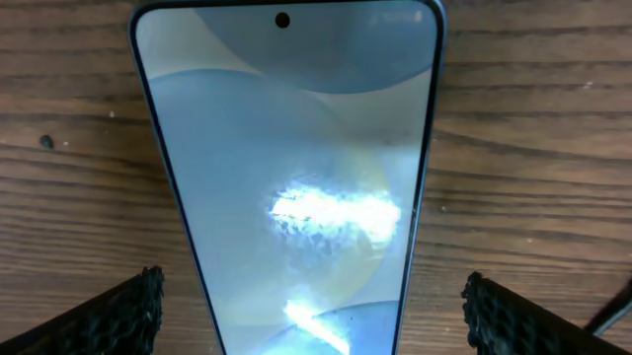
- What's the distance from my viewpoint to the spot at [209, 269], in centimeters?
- 11.4 centimeters.
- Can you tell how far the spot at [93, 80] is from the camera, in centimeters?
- 8.9 centimeters.
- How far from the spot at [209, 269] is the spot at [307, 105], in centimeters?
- 6.9 centimeters.
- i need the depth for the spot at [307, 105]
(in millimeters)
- 84 millimeters.
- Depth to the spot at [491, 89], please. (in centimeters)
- 8.9 centimeters.
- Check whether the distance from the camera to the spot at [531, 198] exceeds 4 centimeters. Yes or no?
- Yes.
